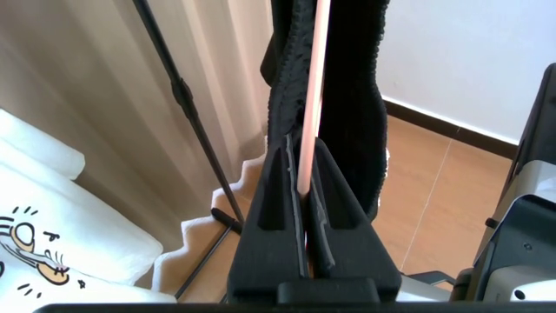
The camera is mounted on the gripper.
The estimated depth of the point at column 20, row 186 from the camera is 45.1 cm.
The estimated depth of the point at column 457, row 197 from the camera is 120.9 cm.
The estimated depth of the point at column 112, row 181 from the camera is 74.7 cm.
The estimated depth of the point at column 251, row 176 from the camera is 139.2 cm.
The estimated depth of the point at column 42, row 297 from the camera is 39.3 cm.
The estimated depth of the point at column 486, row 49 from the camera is 103.9 cm.
